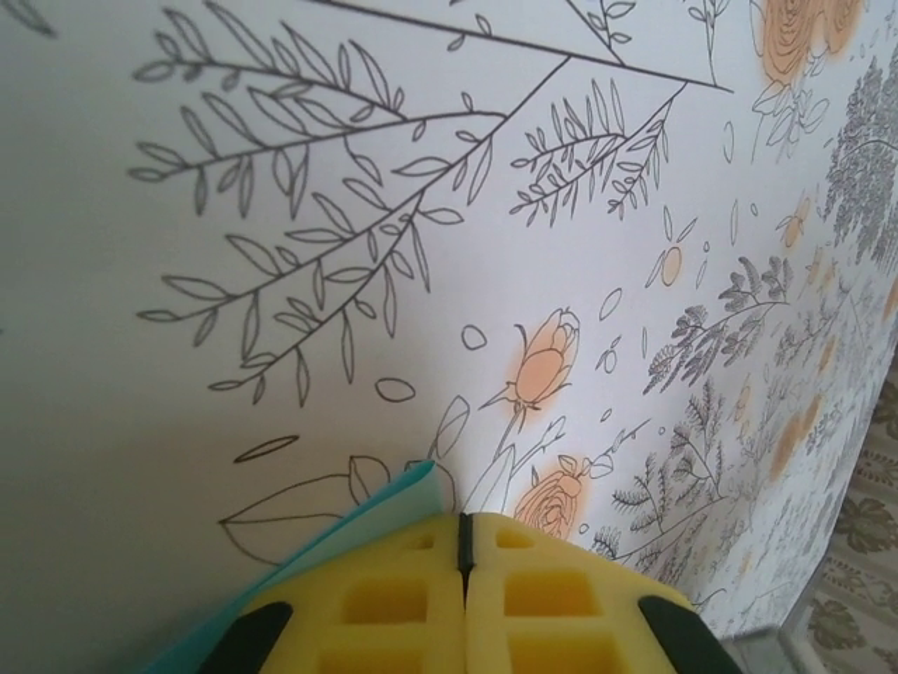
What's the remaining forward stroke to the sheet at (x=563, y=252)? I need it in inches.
0.9
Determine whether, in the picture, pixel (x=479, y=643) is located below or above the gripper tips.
below
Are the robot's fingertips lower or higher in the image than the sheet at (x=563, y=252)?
lower
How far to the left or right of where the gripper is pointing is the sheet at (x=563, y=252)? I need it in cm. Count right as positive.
+1.7
